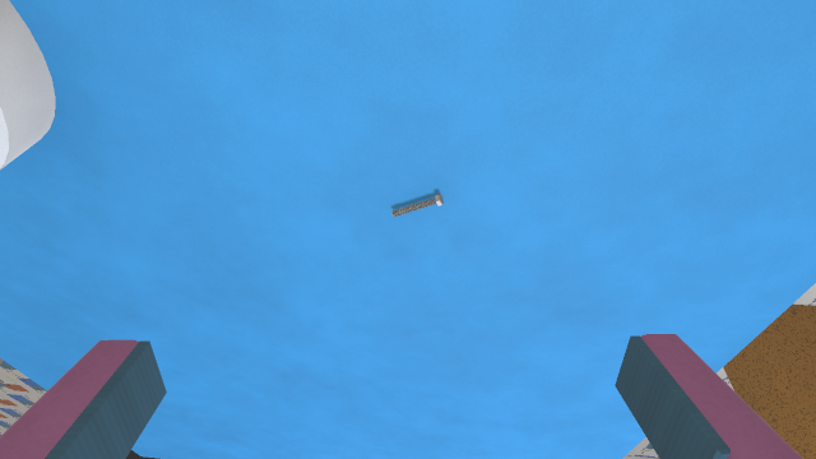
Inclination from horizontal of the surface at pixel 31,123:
90°
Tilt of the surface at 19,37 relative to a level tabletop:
90°
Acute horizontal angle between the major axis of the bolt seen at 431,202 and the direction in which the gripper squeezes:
28°
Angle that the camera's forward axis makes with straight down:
45°
